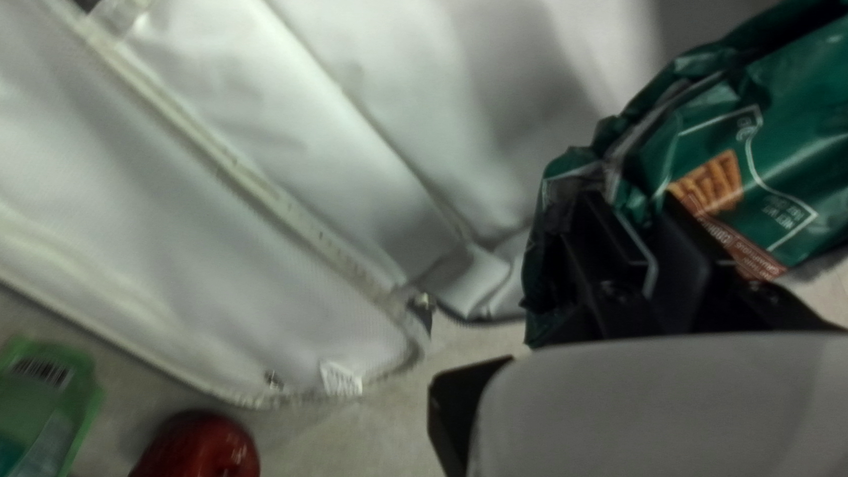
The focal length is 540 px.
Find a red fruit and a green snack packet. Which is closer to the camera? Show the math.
Red fruit: at (199, 465), depth ≈ 34.3 cm
Green snack packet: at (742, 133), depth ≈ 13.8 cm
Comparison: 13.8 < 34.3
Closer: green snack packet
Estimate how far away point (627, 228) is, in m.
0.130
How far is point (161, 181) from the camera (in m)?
0.217
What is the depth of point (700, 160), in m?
0.141
